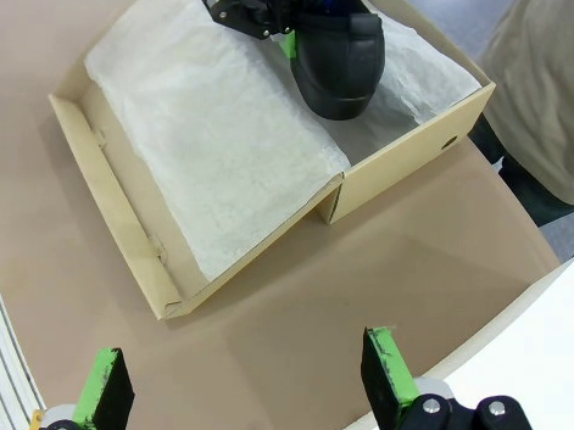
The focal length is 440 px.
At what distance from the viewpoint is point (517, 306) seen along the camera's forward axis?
382 millimetres

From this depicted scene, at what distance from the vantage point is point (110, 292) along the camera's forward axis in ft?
1.465

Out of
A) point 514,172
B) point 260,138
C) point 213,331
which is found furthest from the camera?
point 514,172

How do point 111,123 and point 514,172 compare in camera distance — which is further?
point 514,172

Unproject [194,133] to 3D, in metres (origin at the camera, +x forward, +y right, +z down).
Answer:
(0.440, -0.094, -0.084)

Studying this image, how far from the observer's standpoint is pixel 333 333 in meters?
0.439

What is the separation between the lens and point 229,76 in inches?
16.65

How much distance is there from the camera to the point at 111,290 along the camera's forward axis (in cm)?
44.8

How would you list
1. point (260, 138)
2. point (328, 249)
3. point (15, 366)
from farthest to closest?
point (15, 366) > point (328, 249) > point (260, 138)

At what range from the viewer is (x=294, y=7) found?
0.304 meters

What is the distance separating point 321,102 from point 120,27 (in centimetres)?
29.4

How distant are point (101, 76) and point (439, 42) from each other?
40.1cm

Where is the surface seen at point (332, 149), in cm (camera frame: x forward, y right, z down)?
(38.3, 4.0, -5.8)

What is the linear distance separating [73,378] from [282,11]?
16.07 inches

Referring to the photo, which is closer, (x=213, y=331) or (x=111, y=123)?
(x=213, y=331)

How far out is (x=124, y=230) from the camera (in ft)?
1.451

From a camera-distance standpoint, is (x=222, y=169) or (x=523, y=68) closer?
(x=222, y=169)

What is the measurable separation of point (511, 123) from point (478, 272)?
360mm

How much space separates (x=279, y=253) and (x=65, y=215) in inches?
10.23

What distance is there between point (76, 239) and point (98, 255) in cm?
3.6

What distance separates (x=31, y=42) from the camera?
59.1cm

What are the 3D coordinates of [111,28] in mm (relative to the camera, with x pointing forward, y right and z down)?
(480, -212, -232)

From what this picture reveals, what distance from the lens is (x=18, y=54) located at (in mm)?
582
